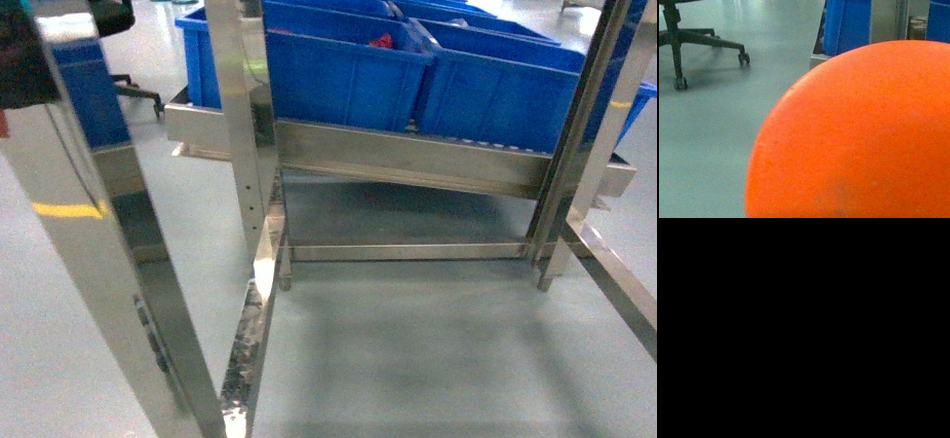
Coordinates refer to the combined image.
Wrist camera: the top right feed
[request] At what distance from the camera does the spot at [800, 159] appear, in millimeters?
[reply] 69 mm
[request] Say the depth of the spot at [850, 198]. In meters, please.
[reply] 0.064 m
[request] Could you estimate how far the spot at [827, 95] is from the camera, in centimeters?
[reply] 7.4 cm
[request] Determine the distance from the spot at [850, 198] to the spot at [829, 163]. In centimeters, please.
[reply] 0.8 cm
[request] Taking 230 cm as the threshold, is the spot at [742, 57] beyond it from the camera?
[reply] No
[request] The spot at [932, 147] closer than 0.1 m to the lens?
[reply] Yes
